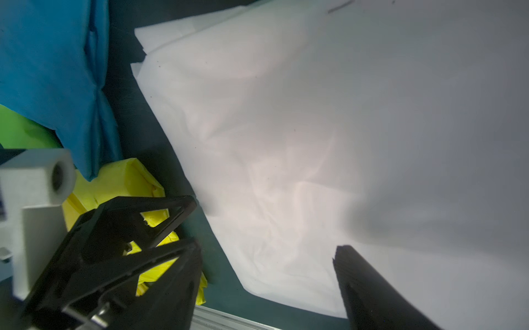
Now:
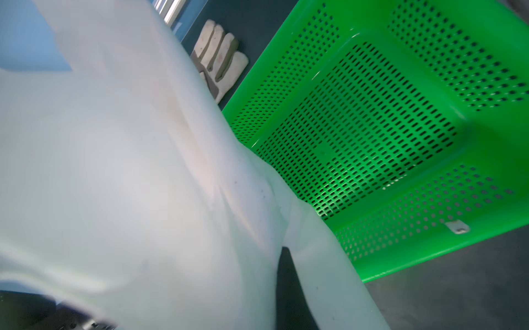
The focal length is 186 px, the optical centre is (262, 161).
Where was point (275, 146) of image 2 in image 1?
out of view
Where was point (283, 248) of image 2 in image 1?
moved
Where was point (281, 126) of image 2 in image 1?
out of view
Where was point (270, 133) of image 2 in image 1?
out of view
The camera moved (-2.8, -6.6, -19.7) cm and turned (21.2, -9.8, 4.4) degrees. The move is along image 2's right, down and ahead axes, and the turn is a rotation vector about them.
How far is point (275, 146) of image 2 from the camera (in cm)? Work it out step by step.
In image 1: out of view, so can't triangulate
Estimated depth: about 34.9 cm
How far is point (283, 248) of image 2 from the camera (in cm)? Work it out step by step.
In image 1: it moved, so can't triangulate
Estimated depth: about 8.8 cm
